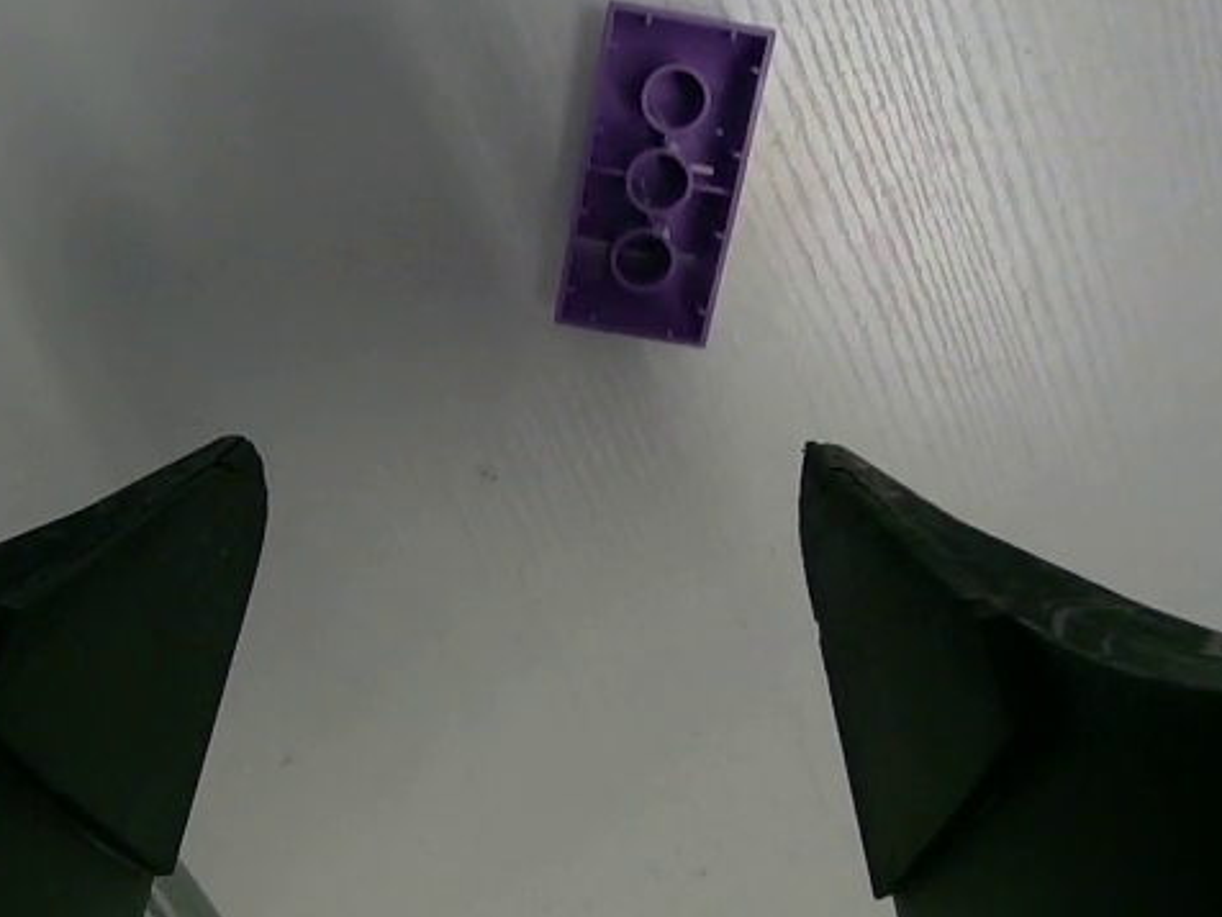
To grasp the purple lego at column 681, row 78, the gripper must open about 3 cm.
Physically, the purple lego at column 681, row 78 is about 6 cm in length.
